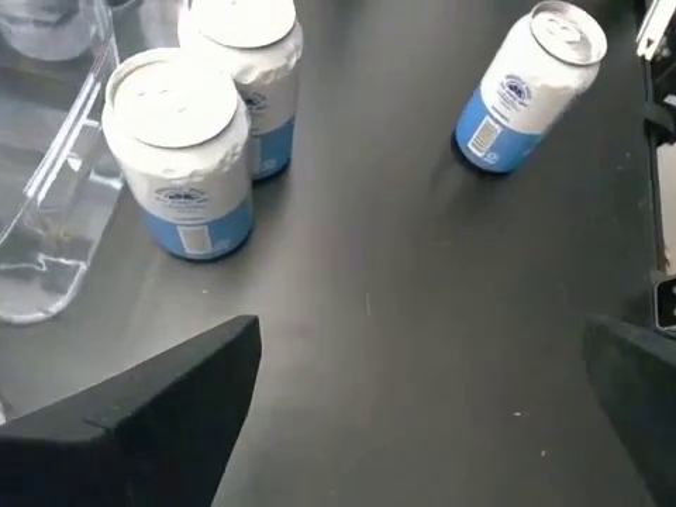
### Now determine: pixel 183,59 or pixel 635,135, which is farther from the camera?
Pixel 635,135.

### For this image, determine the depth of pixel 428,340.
31 centimetres.

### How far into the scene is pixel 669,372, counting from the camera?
7 centimetres.

